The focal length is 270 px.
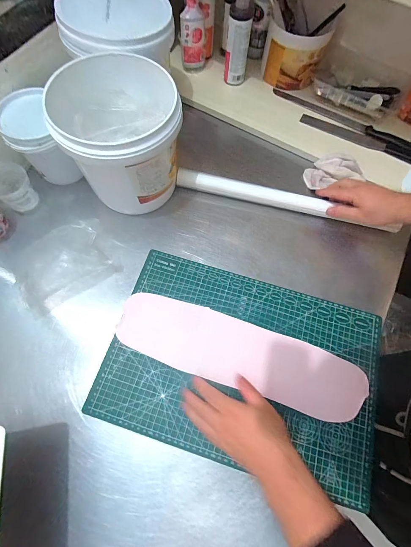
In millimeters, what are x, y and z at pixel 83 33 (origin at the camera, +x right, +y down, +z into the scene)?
(-196, -386, 425)

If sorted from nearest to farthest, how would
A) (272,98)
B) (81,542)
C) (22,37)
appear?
(81,542) → (22,37) → (272,98)

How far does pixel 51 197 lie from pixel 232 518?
64.7 centimetres

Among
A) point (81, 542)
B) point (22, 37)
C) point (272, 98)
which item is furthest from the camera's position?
point (272, 98)

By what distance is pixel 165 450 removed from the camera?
0.400m

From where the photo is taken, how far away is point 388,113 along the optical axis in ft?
1.980

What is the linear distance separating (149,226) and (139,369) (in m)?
0.275

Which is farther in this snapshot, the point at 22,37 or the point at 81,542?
the point at 22,37

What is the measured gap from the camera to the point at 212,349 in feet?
1.499

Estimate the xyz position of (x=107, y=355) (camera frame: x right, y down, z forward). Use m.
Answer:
(-0.165, 0.138, 0.445)

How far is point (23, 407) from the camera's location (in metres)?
0.424

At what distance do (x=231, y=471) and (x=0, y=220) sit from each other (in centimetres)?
58.2

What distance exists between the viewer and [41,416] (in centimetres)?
41.6

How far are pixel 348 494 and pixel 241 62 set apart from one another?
86.4 cm

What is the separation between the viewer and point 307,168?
605 mm

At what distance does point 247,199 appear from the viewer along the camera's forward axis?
55.8 cm

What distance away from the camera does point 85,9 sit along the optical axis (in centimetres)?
44.1

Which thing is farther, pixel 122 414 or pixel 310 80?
pixel 310 80

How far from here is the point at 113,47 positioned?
0.424 meters

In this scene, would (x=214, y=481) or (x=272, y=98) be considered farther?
(x=272, y=98)

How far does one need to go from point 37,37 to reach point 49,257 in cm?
39.2

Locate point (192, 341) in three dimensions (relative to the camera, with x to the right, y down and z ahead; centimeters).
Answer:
(-2.3, 11.8, 46.1)

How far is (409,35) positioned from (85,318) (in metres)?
0.932
